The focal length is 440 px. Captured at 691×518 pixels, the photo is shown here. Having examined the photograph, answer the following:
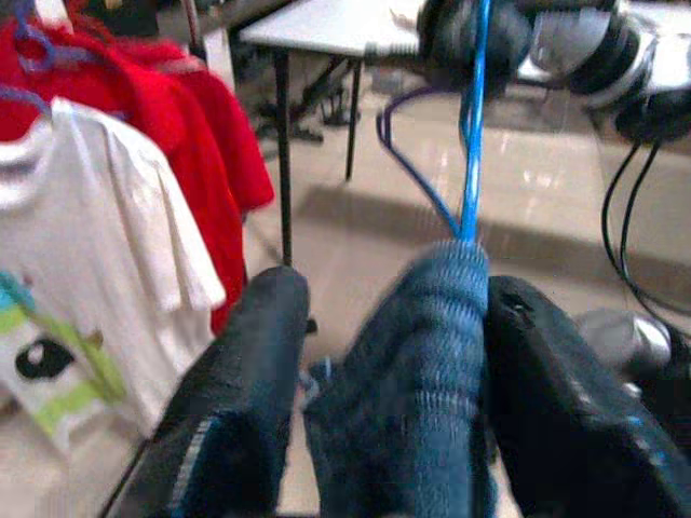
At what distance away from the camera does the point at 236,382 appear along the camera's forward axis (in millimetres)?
63

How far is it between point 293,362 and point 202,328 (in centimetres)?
75.2

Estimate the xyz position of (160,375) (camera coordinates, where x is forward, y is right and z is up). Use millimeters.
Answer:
(752, -324, -202)

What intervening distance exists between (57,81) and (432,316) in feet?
1.962

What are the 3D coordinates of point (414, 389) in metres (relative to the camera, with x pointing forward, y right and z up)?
(0.072, 0.011, -0.022)

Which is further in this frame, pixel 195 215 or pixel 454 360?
pixel 195 215

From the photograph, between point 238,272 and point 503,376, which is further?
point 238,272

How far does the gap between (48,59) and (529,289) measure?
1.979 ft

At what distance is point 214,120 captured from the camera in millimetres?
658

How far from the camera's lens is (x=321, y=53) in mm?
947

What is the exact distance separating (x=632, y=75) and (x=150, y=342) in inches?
28.02

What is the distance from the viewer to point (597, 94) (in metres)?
0.348

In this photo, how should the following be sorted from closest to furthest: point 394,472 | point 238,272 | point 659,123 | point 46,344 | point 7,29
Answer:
point 394,472 < point 659,123 < point 7,29 < point 46,344 < point 238,272

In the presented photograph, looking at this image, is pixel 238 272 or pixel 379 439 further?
pixel 238 272

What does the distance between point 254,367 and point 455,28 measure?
0.694 feet

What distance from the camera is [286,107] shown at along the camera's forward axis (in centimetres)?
102.2

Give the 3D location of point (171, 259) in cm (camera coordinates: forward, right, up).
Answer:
(61.6, -25.0, -0.1)

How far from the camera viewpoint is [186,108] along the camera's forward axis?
1.960ft

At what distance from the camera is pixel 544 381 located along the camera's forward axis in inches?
2.60

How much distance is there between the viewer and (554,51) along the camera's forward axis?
322 millimetres

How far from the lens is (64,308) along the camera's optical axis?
0.609 meters

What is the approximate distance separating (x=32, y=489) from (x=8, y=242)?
2.370 feet

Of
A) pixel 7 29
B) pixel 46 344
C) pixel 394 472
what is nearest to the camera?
pixel 394 472
